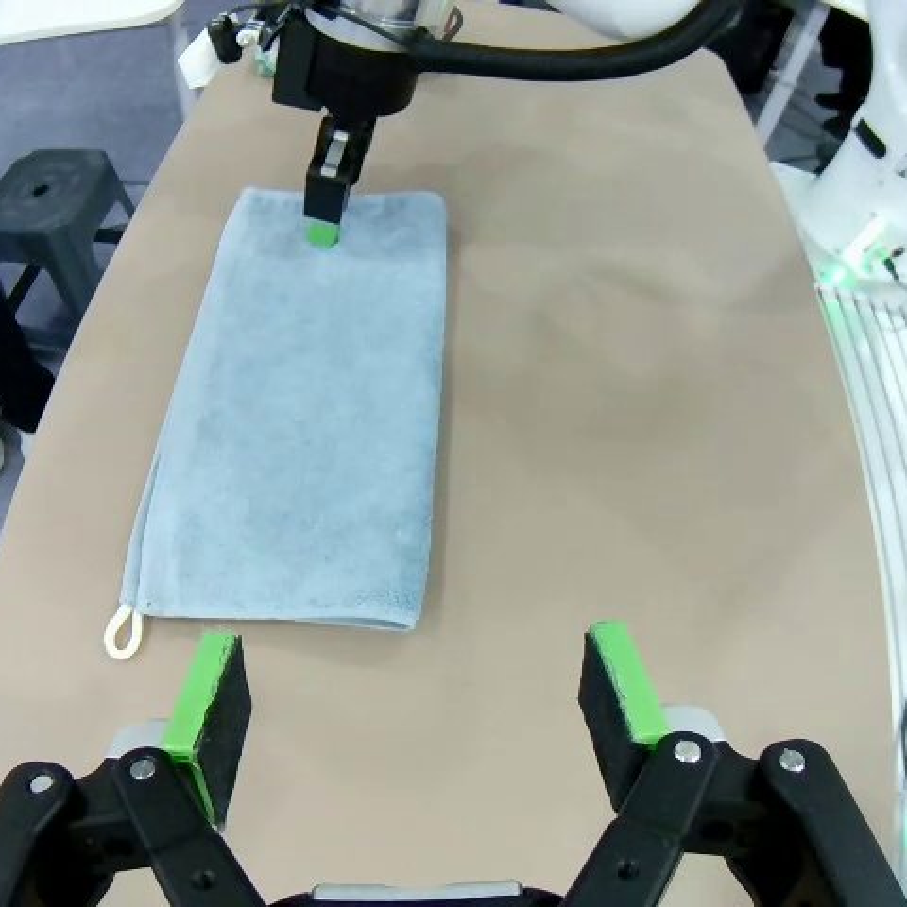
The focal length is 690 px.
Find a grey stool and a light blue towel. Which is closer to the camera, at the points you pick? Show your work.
Grey stool: pixel (40, 218), depth ≈ 115.3 cm
Light blue towel: pixel (288, 505), depth ≈ 40.5 cm
Compare the depths: 40.5 < 115.3
Answer: light blue towel
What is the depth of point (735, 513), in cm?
42.4
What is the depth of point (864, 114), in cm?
61.1
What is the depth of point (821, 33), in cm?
156.2
